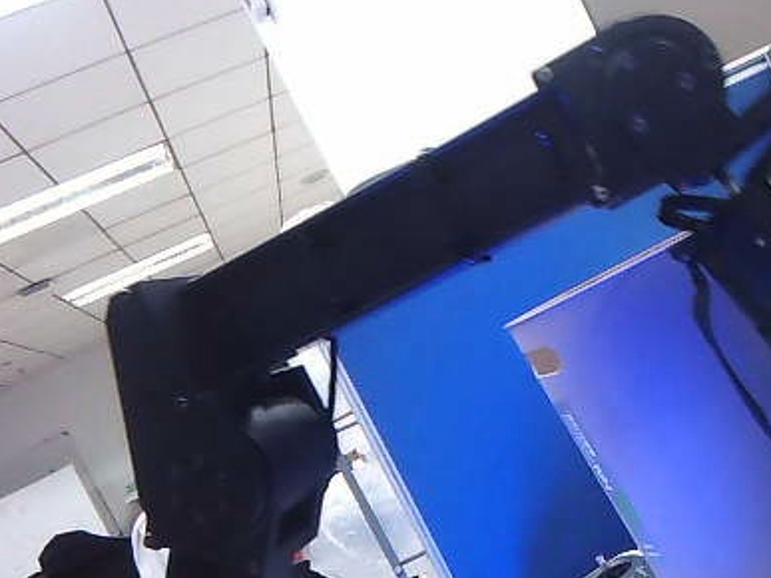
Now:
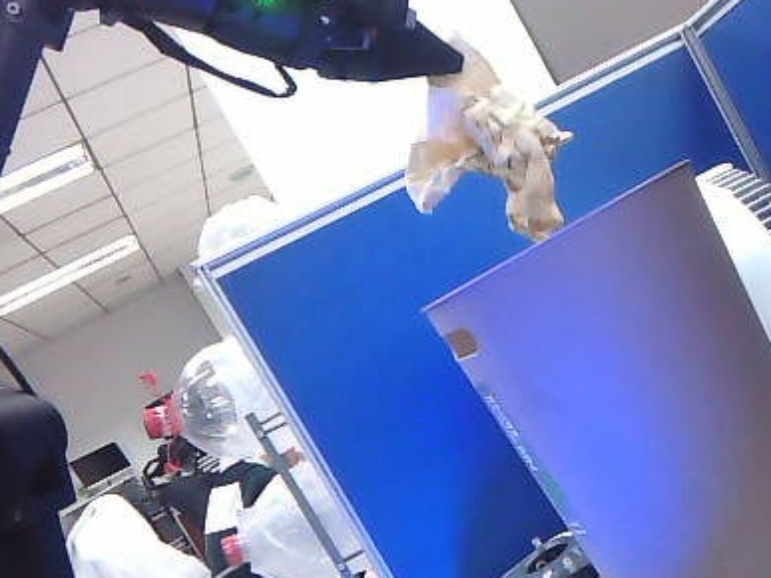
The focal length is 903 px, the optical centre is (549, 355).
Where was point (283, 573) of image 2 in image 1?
[342, 572]
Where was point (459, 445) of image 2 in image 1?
[526, 458]
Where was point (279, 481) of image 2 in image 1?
[341, 480]
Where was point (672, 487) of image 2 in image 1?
[748, 515]
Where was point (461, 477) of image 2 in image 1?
[527, 490]
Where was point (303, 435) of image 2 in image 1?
[374, 437]
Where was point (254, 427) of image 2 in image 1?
hidden
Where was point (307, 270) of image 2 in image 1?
hidden
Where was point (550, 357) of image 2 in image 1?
[632, 379]
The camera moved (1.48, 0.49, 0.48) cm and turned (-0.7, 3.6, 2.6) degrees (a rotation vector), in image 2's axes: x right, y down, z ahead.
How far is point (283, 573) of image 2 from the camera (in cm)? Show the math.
Match in image 1: (342, 572)
Lens distortion: small
Corrected for the turn = (342, 572) rotated by (0.7, -3.6, -2.6) degrees = (292, 574)
Shift in x = 292 - 283 = 9 px, too small to triangulate
Depth by eye: about 183.4 cm
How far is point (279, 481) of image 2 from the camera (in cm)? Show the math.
Match in image 1: (341, 480)
Lens distortion: small
Corrected for the turn = (341, 480) rotated by (0.7, -3.6, -2.6) degrees = (286, 481)
Shift in x = 286 - 279 = 7 px, too small to triangulate
Depth by eye: about 182.7 cm
